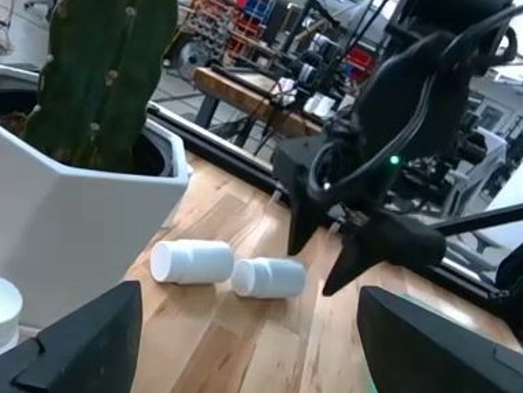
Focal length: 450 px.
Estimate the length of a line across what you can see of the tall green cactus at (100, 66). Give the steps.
Actual span ≈ 6.0 cm
Edge pixels: (48, 54), (158, 81)
Apparent span = √((158 − 48)² + (81 − 54)²) = 113 px
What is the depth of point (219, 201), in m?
0.628
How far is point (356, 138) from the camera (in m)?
0.344
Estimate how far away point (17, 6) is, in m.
4.331
